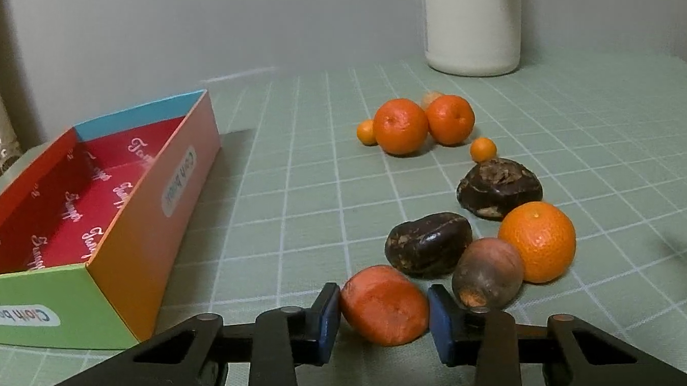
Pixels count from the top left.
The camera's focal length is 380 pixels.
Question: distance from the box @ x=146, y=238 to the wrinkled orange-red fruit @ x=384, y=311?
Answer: 13.5 cm

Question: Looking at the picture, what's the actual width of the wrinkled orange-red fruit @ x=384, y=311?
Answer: 3.8 cm

